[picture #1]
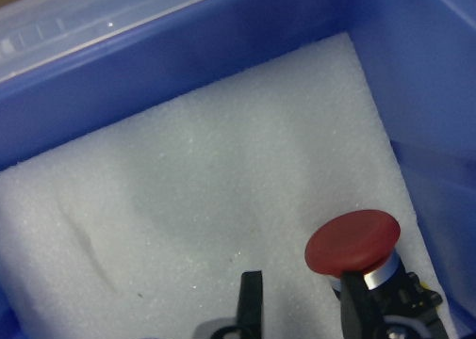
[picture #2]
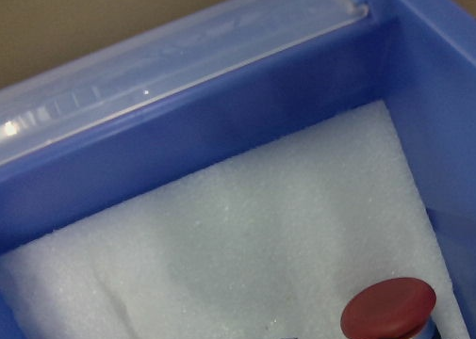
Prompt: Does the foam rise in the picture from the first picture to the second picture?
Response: no

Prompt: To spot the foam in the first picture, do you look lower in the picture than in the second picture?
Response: no

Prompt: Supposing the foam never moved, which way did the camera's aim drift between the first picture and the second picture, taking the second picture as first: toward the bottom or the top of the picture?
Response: the bottom

